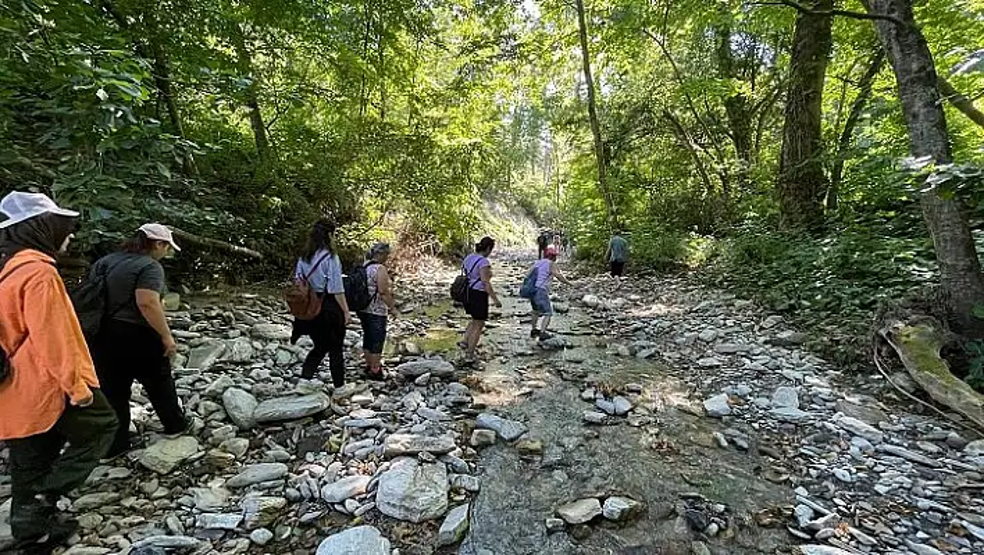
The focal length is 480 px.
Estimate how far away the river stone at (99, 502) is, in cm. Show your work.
Endpoints: (72, 505), (119, 495)
Physical size ≈ 32.9 cm
Size in pixels = √((119 - 72)² + (505 - 495)²) = 48 px
Depth = focal length · physical size / size in pixels = 480 · 32.9 / 48 = 329.0 cm
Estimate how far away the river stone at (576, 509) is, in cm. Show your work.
Endpoints: (558, 516), (601, 503)
Physical size ≈ 30.9 cm
Size in pixels = √((601 - 558)² + (516 - 503)²) = 45 px
Depth = focal length · physical size / size in pixels = 480 · 30.9 / 45 = 329.6 cm
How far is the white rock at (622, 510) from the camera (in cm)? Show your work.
Endpoints: (601, 507), (641, 509)
Physical size ≈ 27.8 cm
Size in pixels = √((641 - 601)² + (509 - 507)²) = 40 px
Depth = focal length · physical size / size in pixels = 480 · 27.8 / 40 = 333.6 cm
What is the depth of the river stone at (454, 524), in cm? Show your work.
Endpoints: (466, 503), (443, 546)
Physical size ≈ 32.4 cm
Size in pixels = √((466 - 443)² + (546 - 503)²) = 49 px
Depth = focal length · physical size / size in pixels = 480 · 32.4 / 49 = 317.4 cm
